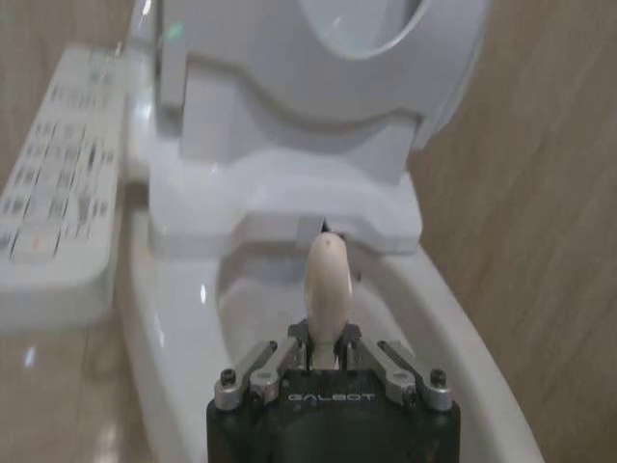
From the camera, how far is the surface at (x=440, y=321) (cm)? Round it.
40 centimeters
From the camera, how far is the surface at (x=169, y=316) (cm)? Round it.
27 centimeters
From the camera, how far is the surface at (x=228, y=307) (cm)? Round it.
43 centimeters
